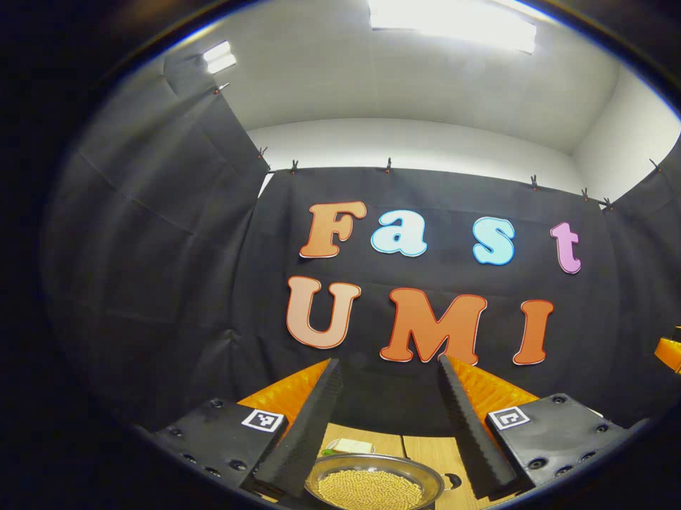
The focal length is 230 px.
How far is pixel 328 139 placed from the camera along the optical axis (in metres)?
1.878

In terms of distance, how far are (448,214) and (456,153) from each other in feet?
3.859

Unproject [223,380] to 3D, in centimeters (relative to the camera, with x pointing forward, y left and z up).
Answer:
(81.1, 59.3, -65.2)

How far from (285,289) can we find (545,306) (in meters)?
1.049

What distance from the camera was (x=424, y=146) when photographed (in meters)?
1.616

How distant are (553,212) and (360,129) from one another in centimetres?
180.7

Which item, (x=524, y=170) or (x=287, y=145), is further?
(x=287, y=145)

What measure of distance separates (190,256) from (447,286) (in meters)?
1.008

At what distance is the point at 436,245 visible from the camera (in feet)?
2.607

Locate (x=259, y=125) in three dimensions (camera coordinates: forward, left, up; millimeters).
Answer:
(2129, 1030, 1693)

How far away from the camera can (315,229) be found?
963mm

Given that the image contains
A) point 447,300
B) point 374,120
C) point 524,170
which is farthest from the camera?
point 374,120

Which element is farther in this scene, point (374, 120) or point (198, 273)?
point (374, 120)

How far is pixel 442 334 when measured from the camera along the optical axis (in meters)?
0.680

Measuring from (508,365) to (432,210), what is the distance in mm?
763

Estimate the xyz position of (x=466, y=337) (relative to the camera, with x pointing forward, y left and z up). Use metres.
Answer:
(0.647, -0.422, -0.331)

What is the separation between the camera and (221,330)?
2.964 ft

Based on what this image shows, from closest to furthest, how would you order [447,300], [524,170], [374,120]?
[447,300]
[524,170]
[374,120]

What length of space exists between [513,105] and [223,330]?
286.5 cm

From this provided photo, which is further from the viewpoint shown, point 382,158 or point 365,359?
point 382,158

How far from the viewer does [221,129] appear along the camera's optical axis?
818 millimetres

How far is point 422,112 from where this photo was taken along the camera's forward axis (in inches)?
65.89

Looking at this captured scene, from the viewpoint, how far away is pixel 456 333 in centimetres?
66.5
